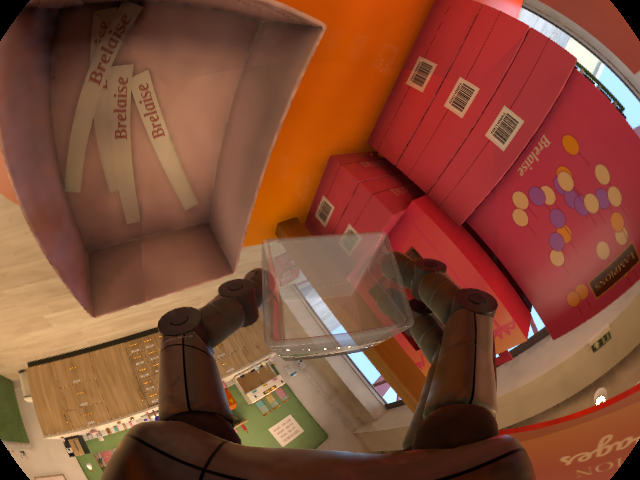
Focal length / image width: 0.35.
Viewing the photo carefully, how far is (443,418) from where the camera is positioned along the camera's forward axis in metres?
0.03

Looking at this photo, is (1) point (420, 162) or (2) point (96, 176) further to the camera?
(1) point (420, 162)

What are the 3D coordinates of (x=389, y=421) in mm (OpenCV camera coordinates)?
(996, 2602, 2417)

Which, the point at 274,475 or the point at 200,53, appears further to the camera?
the point at 200,53

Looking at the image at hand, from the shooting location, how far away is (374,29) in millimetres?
144

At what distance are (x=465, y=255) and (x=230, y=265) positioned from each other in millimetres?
231

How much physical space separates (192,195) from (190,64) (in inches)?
4.48

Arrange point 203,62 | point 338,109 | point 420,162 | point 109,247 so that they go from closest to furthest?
point 203,62 → point 109,247 → point 338,109 → point 420,162

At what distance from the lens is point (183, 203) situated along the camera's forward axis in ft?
0.58

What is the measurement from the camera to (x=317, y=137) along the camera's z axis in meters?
0.23

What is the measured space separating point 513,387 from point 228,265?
250.9cm

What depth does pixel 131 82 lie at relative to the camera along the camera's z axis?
77 mm

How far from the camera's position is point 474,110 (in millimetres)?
166

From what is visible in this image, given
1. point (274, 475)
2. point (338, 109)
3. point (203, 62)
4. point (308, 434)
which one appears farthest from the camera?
point (308, 434)

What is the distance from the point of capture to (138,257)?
0.513 ft

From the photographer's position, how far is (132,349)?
66.75 inches

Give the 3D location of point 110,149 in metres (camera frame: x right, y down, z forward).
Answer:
(-0.140, -0.061, 0.097)

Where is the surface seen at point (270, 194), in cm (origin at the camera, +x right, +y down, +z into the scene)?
(-5.8, -5.3, 25.6)

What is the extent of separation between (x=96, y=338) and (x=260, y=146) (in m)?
2.93

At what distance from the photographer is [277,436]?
225.8 centimetres

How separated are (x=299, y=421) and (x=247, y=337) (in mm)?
1537

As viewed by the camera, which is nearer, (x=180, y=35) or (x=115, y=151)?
(x=180, y=35)

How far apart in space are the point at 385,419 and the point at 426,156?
3723 millimetres
